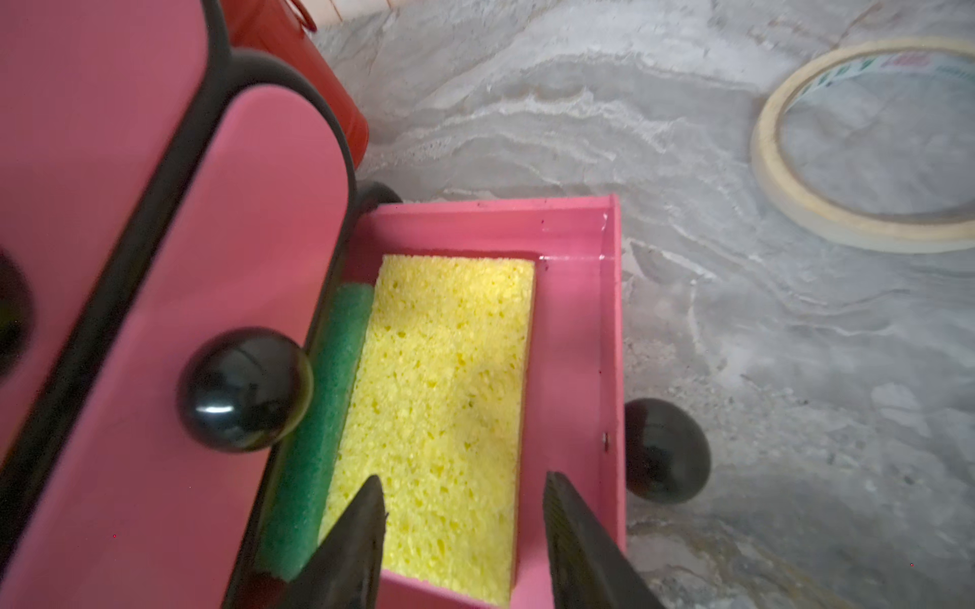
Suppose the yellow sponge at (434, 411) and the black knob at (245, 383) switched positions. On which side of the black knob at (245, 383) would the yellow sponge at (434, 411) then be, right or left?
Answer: Left
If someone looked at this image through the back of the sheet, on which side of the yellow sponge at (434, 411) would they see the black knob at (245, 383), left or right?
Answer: Right
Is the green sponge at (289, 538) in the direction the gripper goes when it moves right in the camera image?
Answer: No
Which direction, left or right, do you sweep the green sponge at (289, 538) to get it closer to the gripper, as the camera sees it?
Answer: Right
